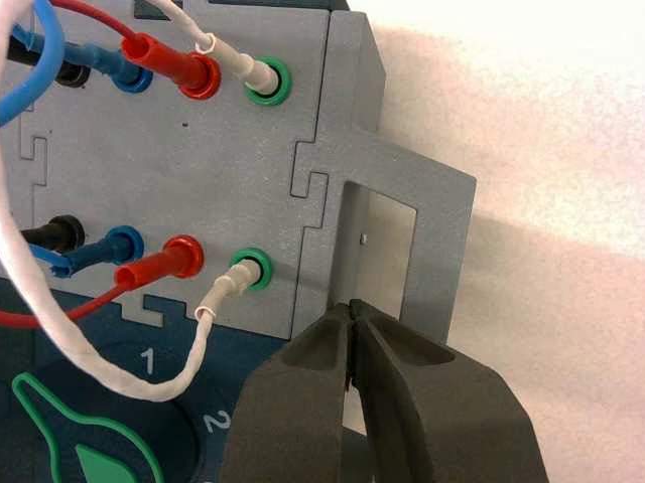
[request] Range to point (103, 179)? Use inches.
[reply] 5.6 inches.
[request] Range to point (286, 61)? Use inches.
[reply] 4.8 inches.
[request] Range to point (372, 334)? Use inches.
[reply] 4.2 inches.
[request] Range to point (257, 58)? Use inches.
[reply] 4.9 inches.
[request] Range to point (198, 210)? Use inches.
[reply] 5.3 inches.
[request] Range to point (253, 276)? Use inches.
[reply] 5.1 inches.
